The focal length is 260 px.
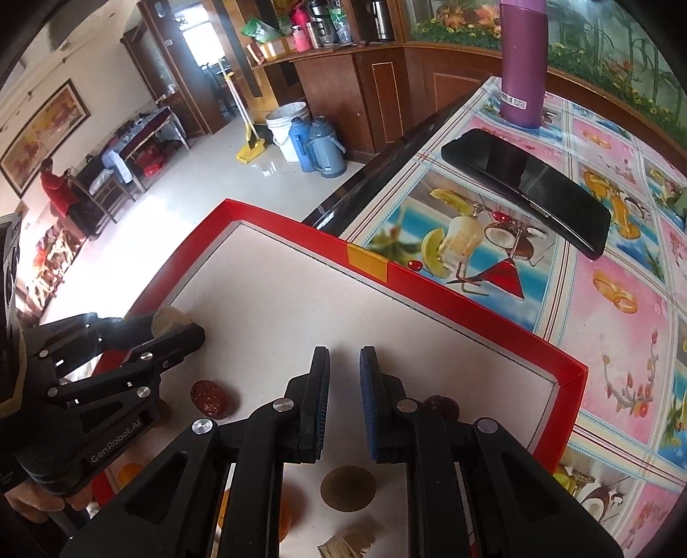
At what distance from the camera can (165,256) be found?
1543 mm

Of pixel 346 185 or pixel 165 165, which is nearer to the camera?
pixel 346 185

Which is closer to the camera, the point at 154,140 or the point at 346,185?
the point at 346,185

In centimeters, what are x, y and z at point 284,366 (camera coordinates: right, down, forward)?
(-3.1, 4.4, 13.7)

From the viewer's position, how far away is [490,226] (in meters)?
0.173

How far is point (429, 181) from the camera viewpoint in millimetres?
199

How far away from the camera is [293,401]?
7.9cm

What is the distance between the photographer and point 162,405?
0.128 metres

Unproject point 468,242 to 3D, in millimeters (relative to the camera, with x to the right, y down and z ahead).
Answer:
(89, -31, 170)

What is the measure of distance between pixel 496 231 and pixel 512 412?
13.0cm

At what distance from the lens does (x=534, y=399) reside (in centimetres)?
9.6

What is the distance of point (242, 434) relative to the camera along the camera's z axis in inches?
2.56

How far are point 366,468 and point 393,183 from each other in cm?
19.7

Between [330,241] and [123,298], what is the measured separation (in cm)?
209.7

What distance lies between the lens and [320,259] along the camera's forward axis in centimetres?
16.7

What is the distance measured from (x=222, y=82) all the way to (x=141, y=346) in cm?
397.2

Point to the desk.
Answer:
(621,300)

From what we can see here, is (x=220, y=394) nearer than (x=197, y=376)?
Yes
